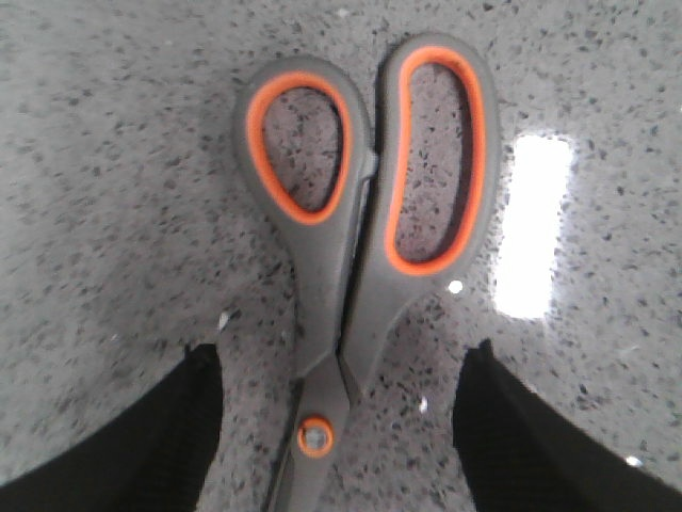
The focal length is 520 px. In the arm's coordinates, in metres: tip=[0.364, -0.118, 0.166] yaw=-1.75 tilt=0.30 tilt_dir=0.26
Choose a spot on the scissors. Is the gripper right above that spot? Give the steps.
Scissors: at (344, 317)
Going straight down, the gripper lands at: (354, 337)
Offset right in the picture ≈ -0.003 m
Offset up in the picture ≈ 0.006 m
Picture right, in the arm's axes = (cos(yaw), sin(yaw)) = (cos(-1.75), sin(-1.75)) = (-0.178, -0.984)
Picture up, in the arm's axes = (-sin(yaw), cos(yaw)) = (0.984, -0.178)
Move = offset right × picture right + offset up × picture up = -0.003 × (-0.178, -0.984) + 0.006 × (0.984, -0.178) = (0.006, 0.002) m
Target = tip + move = (0.364, -0.118) + (0.006, 0.002) = (0.370, -0.116) m
Distance to move = √(0.006² + 0.002²) = 0.006 m
Lined up (within 0.02 m)? 0.006 < 0.02, so yes
